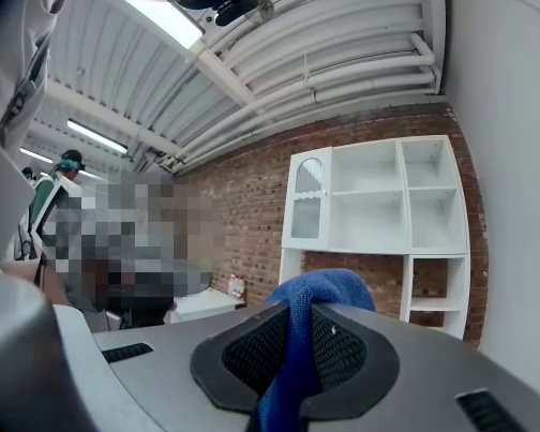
- Is the distance from the camera to the point at [219, 175] smaller than the distance from the camera to the point at [419, 107]?
- No
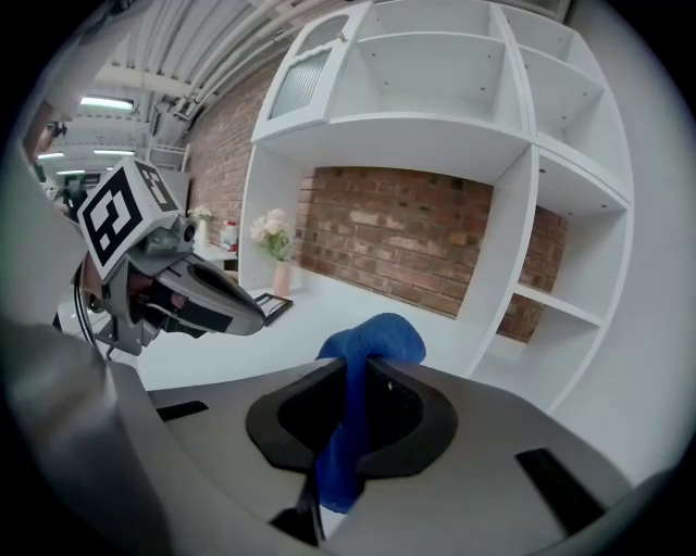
- Is the distance from the camera to the point at [298, 171] smaller than the distance from the camera to the point at [239, 193]?
- Yes
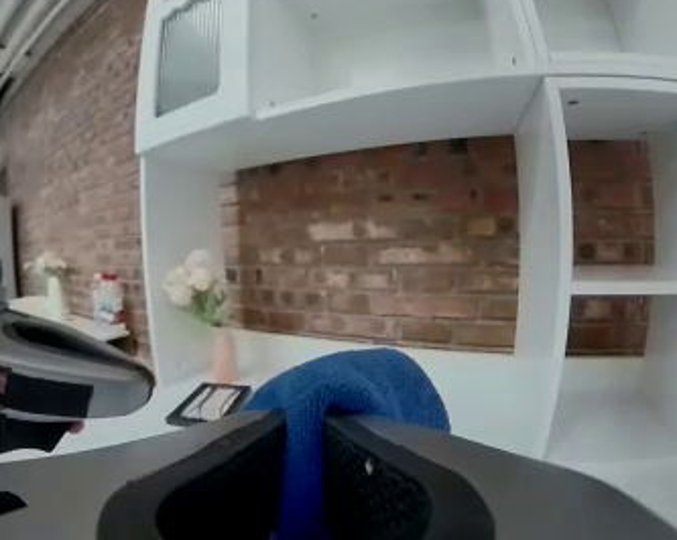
- Is the distance from the camera to the point at [228, 76] smaller than the distance from the camera to the point at [51, 293]?
- Yes
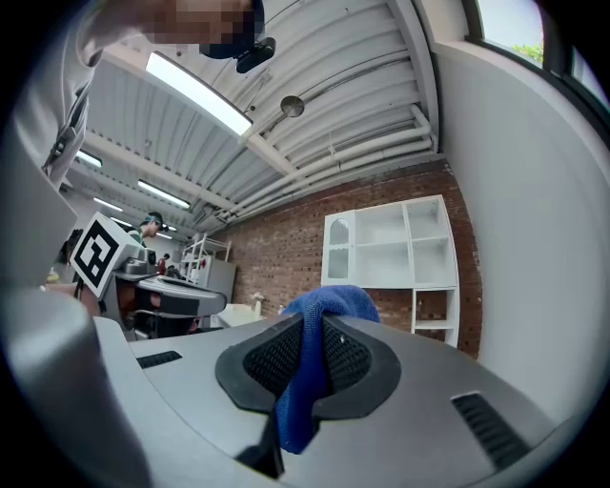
- Is the distance from the camera to the point at [367, 291] smaller than the distance from the camera to the point at [237, 175]?
- Yes
